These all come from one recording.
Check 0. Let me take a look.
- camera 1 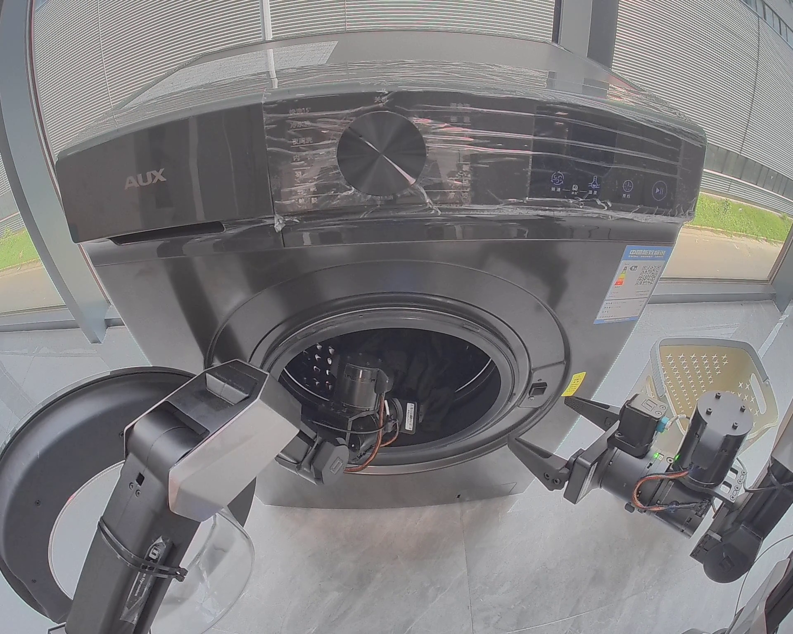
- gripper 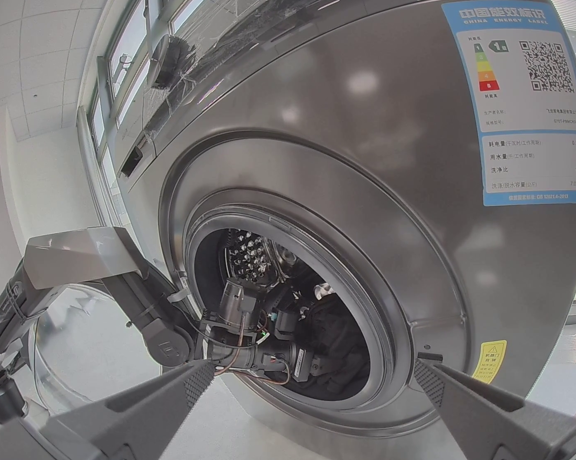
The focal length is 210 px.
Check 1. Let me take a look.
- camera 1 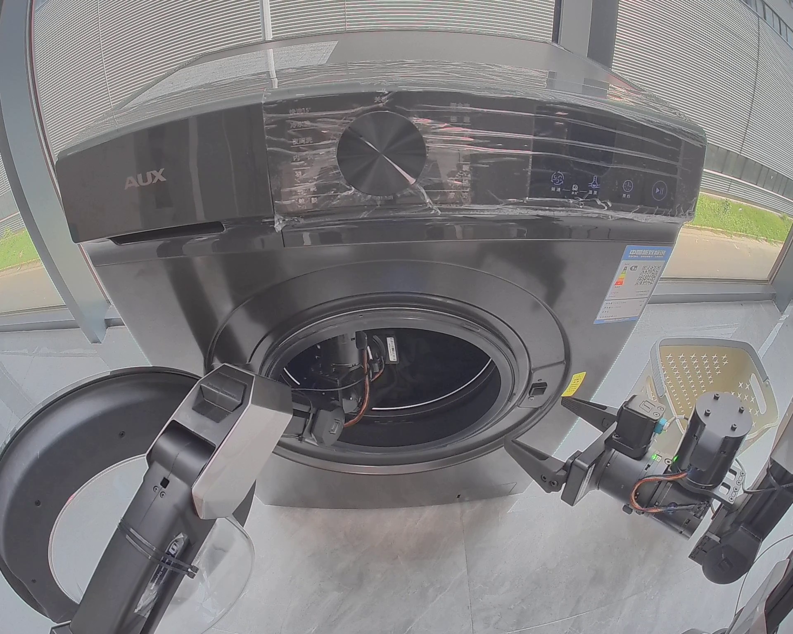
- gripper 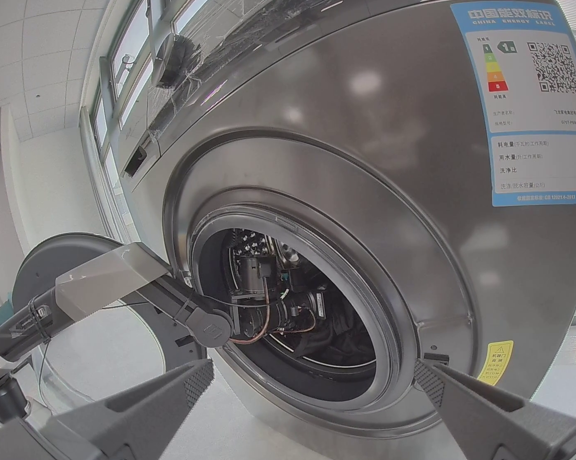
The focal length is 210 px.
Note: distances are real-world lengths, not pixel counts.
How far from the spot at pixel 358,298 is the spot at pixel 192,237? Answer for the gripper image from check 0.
22.1cm
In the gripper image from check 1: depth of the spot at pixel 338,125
12.0cm
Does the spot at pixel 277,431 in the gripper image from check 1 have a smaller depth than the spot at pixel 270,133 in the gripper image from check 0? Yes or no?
No
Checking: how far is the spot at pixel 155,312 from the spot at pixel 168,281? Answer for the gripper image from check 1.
12.9cm
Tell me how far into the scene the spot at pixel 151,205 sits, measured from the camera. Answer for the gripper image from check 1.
32.7cm
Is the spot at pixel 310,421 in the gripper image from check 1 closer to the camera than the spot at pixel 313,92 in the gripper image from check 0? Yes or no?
No
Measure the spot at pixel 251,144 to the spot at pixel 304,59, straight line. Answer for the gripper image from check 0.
7.1cm
